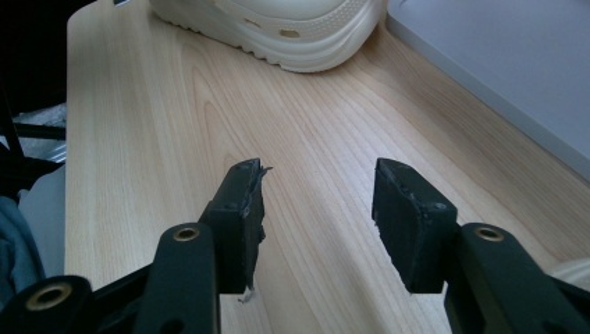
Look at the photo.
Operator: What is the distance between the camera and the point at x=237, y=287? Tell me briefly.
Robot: Roughly 7.7 centimetres.
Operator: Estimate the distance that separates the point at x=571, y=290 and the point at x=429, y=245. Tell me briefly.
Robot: About 2.7 centimetres apart.
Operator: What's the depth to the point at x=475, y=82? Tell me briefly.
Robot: It's 19.2 centimetres away.
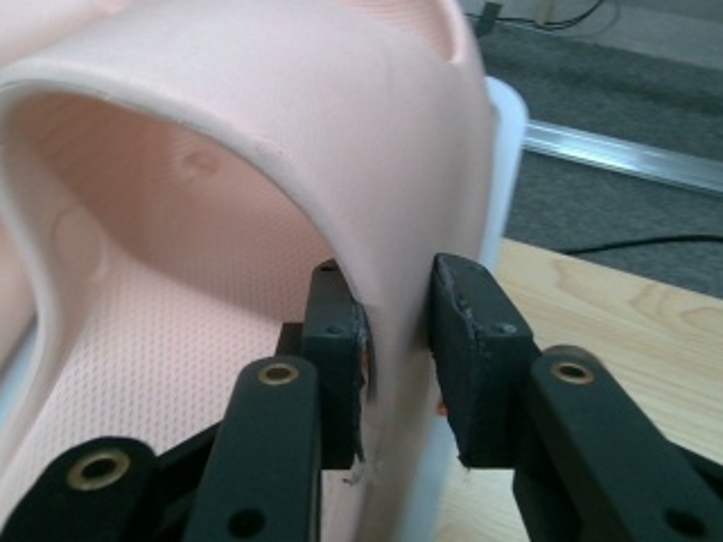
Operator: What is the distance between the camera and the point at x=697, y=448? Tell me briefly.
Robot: Roughly 27.3 centimetres.
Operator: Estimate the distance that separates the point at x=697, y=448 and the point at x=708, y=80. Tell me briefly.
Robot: About 129.3 centimetres apart.
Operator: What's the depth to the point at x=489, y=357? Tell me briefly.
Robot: It's 7.4 centimetres away.
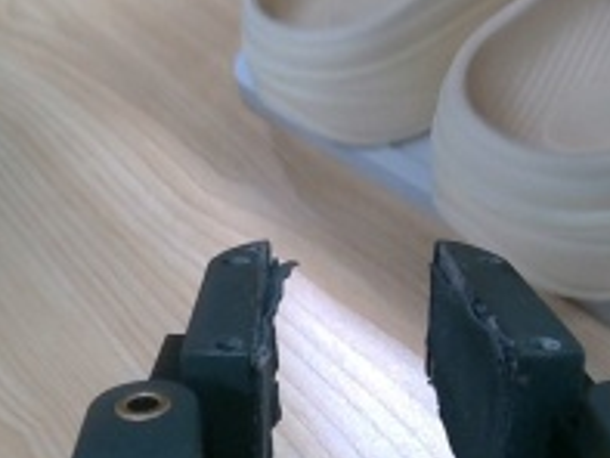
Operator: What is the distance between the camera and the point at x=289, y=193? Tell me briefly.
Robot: Roughly 26.4 centimetres.
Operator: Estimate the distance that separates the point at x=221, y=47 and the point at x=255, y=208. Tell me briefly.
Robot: About 10.9 centimetres apart.
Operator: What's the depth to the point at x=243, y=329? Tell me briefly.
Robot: It's 8.1 centimetres away.
